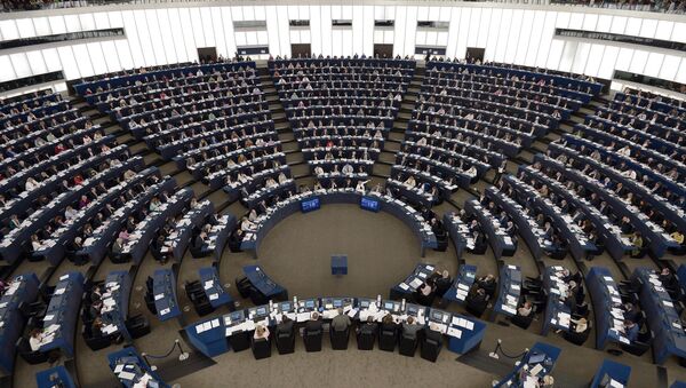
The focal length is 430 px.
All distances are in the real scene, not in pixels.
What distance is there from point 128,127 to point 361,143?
13.6 metres

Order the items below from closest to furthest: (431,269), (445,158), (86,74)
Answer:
(431,269) → (445,158) → (86,74)

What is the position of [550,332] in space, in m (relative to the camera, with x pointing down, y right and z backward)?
(4.46, 6.69, -13.79)

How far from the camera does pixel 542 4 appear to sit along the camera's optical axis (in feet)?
106

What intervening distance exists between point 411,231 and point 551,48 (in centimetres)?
2264

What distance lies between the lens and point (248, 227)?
1880cm

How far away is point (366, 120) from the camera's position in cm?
2730

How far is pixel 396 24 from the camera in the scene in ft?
121

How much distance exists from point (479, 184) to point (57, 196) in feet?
66.3

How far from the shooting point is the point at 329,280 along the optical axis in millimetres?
17062

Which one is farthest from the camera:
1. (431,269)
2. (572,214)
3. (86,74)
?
(86,74)

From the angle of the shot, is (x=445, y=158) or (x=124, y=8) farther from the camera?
(x=124, y=8)

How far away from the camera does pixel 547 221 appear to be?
18.6 meters

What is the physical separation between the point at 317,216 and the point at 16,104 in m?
18.4

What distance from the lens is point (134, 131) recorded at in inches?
957

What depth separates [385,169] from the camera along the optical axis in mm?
24734

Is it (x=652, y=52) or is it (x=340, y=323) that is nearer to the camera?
(x=340, y=323)

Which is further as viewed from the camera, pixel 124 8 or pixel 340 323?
pixel 124 8

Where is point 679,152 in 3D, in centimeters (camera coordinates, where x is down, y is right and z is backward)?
(-199, 1625, -2064)

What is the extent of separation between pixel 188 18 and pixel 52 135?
650 inches

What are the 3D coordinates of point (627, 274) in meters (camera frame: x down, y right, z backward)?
(3.02, 10.71, -16.12)

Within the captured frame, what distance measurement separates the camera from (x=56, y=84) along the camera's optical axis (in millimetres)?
29484

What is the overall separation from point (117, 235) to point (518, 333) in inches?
622
